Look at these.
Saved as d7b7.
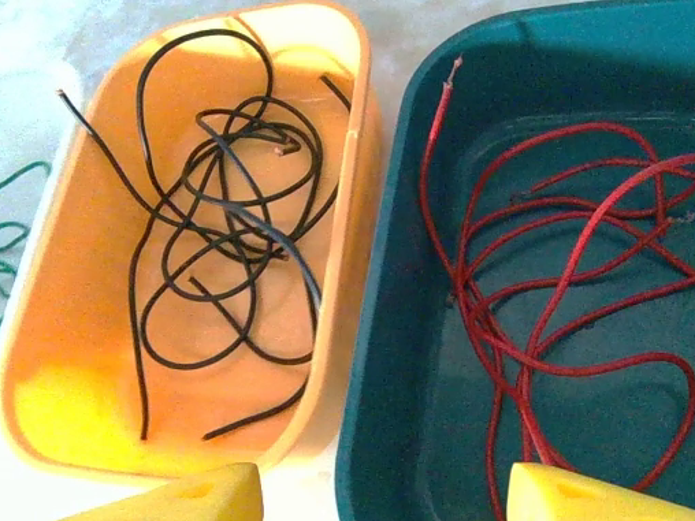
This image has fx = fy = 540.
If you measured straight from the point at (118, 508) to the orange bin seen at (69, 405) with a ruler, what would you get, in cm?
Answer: approx. 23.8 centimeters
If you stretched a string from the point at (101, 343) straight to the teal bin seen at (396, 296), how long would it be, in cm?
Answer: approx. 18.5 centimeters
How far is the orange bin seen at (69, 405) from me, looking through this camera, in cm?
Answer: approx. 28.0 centimeters
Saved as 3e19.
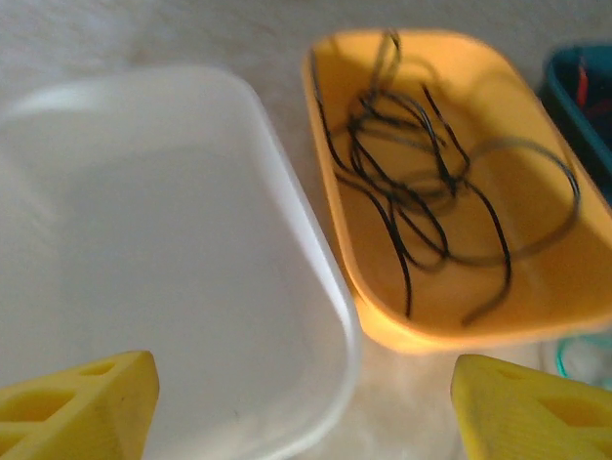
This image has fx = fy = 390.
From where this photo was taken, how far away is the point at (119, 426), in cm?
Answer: approx. 7.7 centimeters
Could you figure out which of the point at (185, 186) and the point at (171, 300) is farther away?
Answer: the point at (185, 186)
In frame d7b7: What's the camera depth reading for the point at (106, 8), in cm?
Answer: approx. 47.3 centimeters
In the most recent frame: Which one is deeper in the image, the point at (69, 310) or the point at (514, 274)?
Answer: the point at (514, 274)
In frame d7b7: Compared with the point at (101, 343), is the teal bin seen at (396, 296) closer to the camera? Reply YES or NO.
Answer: YES
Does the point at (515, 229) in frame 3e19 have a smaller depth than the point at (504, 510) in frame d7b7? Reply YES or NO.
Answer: NO
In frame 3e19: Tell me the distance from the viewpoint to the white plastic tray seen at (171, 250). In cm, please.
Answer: approx. 25.5 centimeters
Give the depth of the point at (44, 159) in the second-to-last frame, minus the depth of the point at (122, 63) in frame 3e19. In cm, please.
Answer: 6.1 centimeters
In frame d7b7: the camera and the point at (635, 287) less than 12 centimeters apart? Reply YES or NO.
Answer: NO
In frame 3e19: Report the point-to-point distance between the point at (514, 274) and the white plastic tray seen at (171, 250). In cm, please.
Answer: approx. 23.6 centimeters
